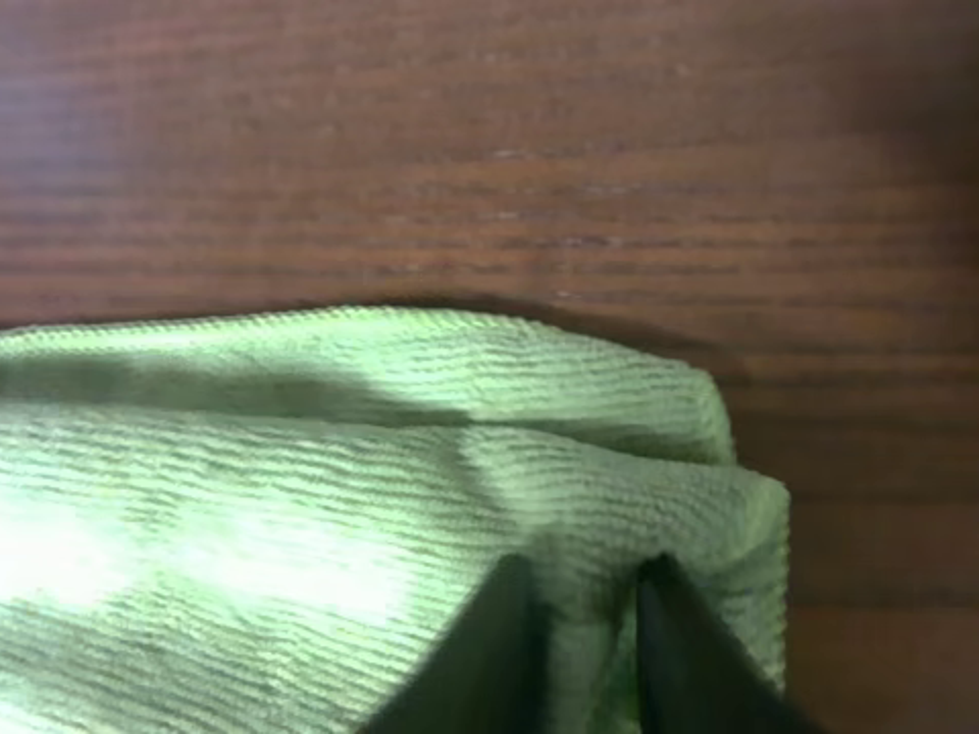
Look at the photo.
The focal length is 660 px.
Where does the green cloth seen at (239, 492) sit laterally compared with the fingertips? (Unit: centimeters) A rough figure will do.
left 6 cm
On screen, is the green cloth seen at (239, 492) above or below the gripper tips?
above
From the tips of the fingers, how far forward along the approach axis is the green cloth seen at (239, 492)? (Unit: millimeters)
17 mm
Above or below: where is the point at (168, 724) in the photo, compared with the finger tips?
below
